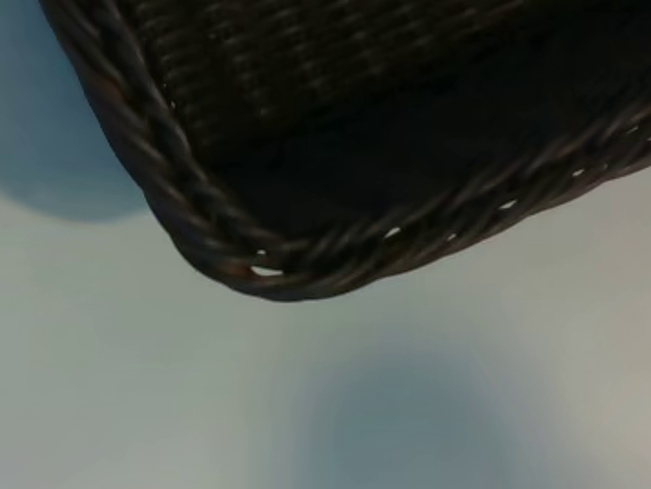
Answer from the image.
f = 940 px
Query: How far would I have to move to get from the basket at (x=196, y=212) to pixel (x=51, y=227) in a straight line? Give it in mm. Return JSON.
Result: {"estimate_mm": 94}
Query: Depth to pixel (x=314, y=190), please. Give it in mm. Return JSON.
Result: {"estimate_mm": 275}
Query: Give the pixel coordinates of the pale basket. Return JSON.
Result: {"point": null}
